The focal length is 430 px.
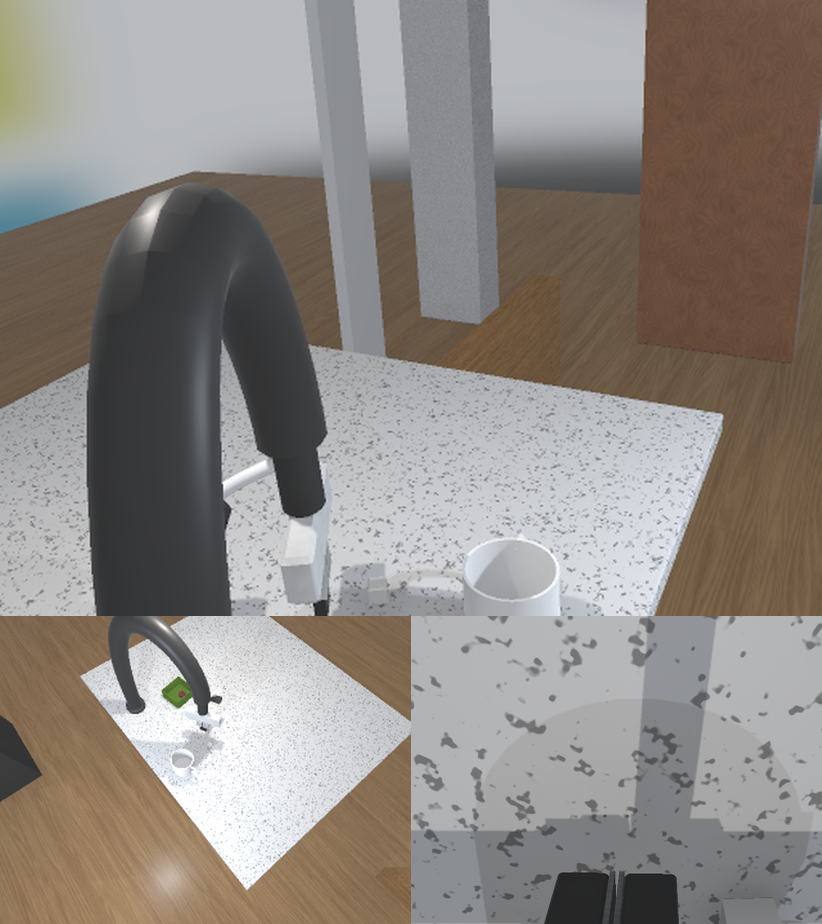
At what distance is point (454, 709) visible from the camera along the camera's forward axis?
13.3 cm

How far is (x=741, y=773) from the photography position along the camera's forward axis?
139 millimetres

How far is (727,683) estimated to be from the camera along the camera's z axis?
0.123 metres

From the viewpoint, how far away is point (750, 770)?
13.9cm

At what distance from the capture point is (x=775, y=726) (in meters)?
0.129

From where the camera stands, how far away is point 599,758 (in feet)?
0.457

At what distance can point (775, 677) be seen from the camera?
0.121 meters

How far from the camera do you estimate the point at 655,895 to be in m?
0.110
